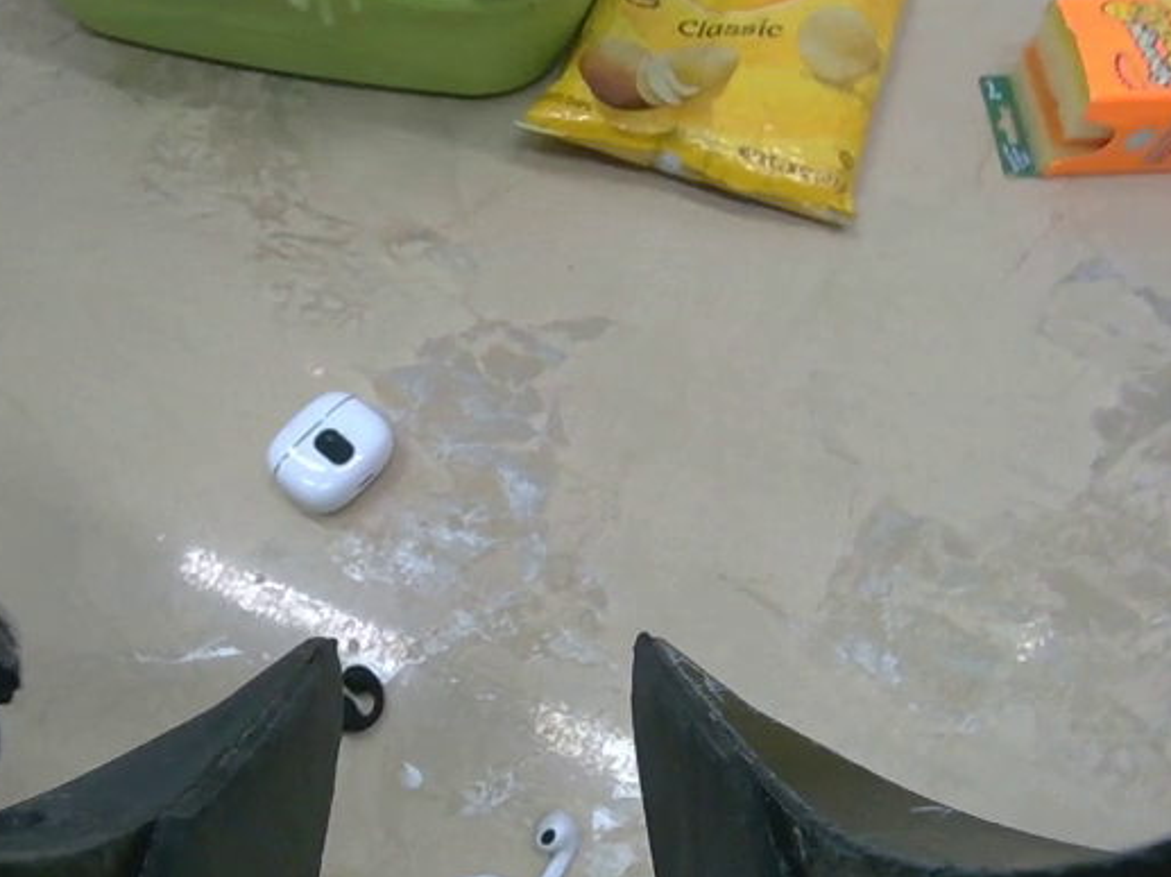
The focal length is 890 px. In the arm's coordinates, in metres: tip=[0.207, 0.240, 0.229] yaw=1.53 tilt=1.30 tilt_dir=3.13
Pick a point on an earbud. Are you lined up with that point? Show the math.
Earbud: pixel (556, 837)
Going straight down, the gripper lands at: (535, 827)
Gap right in the picture ≈ 0.008 m
Gap up in the picture ≈ -0.006 m
Picture right, in the arm's axes = (cos(yaw), sin(yaw)) = (cos(1.53), sin(1.53)) = (0.041, 0.999)
Picture up, in the arm's axes = (-sin(yaw), cos(yaw)) = (-0.999, 0.041)
Move = gap right * picture right + gap up * picture up = 0.008 * (0.041, 0.999) + (-0.006) * (-0.999, 0.041) = (0.006, 0.008) m
Target = tip + move = (0.207, 0.240) + (0.006, 0.008) = (0.213, 0.248) m
Distance to move = sqrt(0.006^2 + 0.008^2) = 0.010 m
Lined up (within 0.02 m)? 0.010 < 0.02, so yes
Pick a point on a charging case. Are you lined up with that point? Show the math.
Charging case: pixel (329, 452)
Going straight down, the gripper lands at: (535, 827)
Gap right in the picture ≈ -0.084 m
Gap up in the picture ≈ 0.151 m
Picture right, in the arm's axes = (cos(yaw), sin(yaw)) = (cos(1.53), sin(1.53)) = (0.041, 0.999)
Picture up, in the arm's axes = (-sin(yaw), cos(yaw)) = (-0.999, 0.041)
Move = gap right * picture right + gap up * picture up = -0.084 * (0.041, 0.999) + 0.151 * (-0.999, 0.041) = (-0.154, -0.078) m
Target = tip + move = (0.207, 0.240) + (-0.154, -0.078) = (0.053, 0.162) m
Distance to move = sqrt((-0.154)^2 + (-0.078)^2) = 0.173 m
Lined up (within 0.02 m)? 0.173 >= 0.02, so no
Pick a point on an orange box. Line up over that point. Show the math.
Orange box: pixel (1104, 82)
Going straight down, the gripper lands at: (535, 827)
Gap right in the picture ≈ 0.267 m
Gap up in the picture ≈ 0.316 m
Picture right, in the arm's axes = (cos(yaw), sin(yaw)) = (cos(1.53), sin(1.53)) = (0.041, 0.999)
Picture up, in the arm's axes = (-sin(yaw), cos(yaw)) = (-0.999, 0.041)
Move = gap right * picture right + gap up * picture up = 0.267 * (0.041, 0.999) + 0.316 * (-0.999, 0.041) = (-0.305, 0.280) m
Target = tip + move = (0.207, 0.240) + (-0.305, 0.280) = (-0.098, 0.520) m
Distance to move = sqrt((-0.305)^2 + 0.280^2) = 0.414 m
Lined up to begin with (within 0.02 m)? 0.414 >= 0.02, so no
